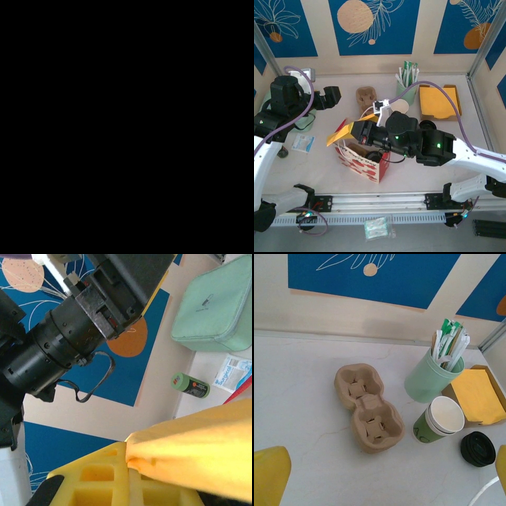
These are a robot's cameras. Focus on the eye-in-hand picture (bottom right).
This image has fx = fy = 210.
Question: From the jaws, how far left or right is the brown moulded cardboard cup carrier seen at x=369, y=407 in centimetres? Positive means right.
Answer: -5

